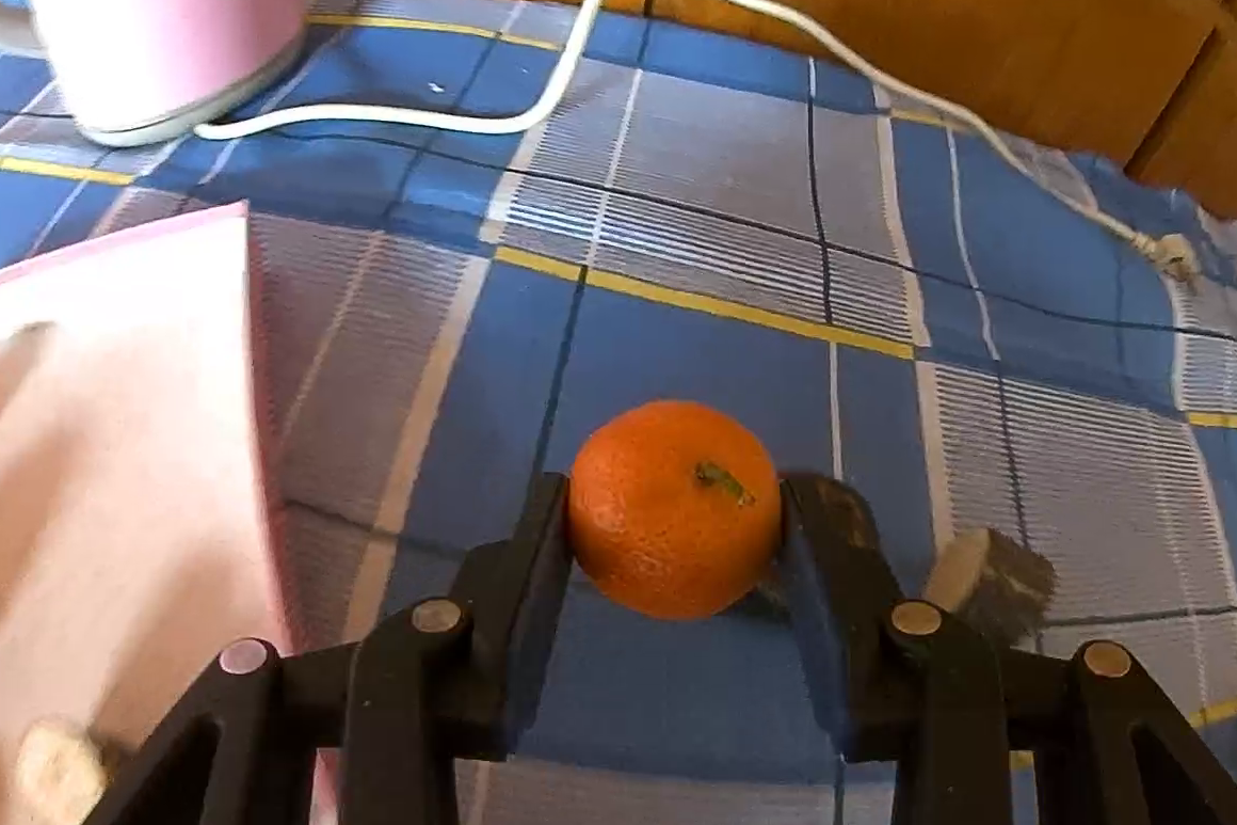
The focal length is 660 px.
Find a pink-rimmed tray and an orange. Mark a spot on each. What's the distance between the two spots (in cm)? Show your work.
Pink-rimmed tray: at (129, 414), depth ≈ 15.6 cm
Orange: at (674, 487), depth ≈ 9.8 cm
Difference in the image plane ≈ 17.5 cm
Depth difference = 15.6 - 9.8 = 5.8 cm
Total distance = √(difference in the image plane² + depth difference²) = √(17.5² + 5.8²) = 18.4 cm
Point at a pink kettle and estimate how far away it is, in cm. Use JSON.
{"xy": [171, 4], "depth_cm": 19.9}
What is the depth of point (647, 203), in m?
0.267
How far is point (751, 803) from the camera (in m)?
0.136
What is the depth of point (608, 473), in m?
0.101
